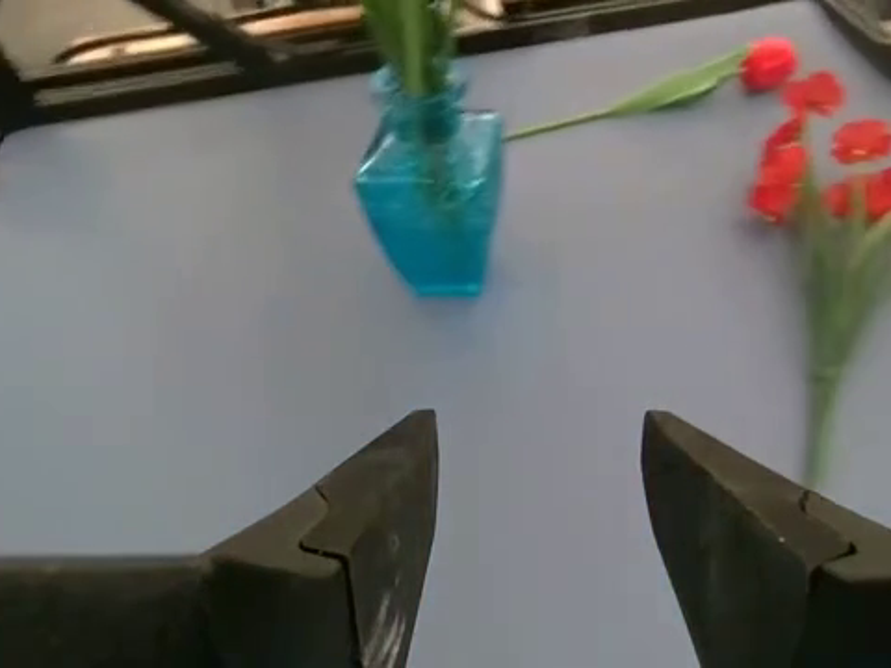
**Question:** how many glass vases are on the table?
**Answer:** just one

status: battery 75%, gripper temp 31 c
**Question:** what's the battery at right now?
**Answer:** 75%

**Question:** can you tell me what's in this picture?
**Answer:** a gripper's two dark jaws are over a pale grey-blue surface with a blue glass vase holding green stems, a red tulip lying behind it and a bunch of red flowers off to the right.

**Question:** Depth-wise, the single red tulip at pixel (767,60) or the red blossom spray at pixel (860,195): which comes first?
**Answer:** The red blossom spray

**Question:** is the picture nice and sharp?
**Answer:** no, it's fairly soft and blurry, especially around the bunch of flowers on the right.

